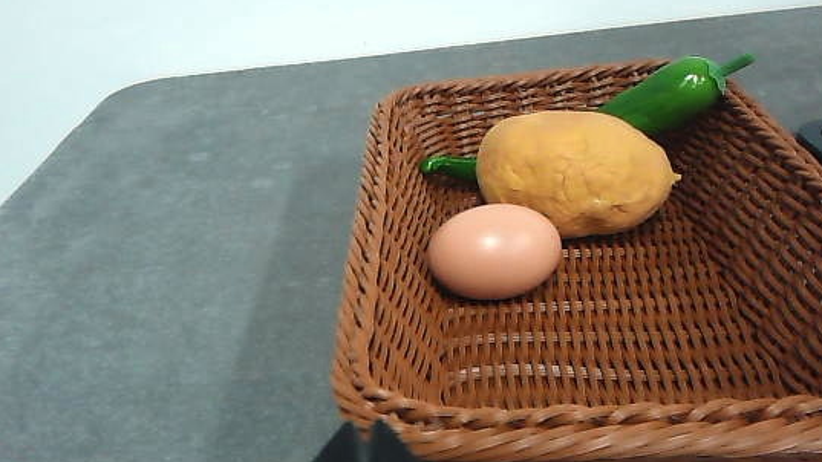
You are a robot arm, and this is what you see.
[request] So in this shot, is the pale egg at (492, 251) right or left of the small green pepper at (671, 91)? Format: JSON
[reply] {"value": "left"}
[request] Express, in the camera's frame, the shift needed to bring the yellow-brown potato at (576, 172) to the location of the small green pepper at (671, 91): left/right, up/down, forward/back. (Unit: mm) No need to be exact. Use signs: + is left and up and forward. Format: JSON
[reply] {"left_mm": -61, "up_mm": 48, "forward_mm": 41}
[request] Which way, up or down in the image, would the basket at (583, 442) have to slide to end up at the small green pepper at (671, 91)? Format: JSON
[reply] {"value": "up"}
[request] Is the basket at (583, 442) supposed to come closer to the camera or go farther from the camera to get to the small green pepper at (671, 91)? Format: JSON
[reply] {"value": "farther"}
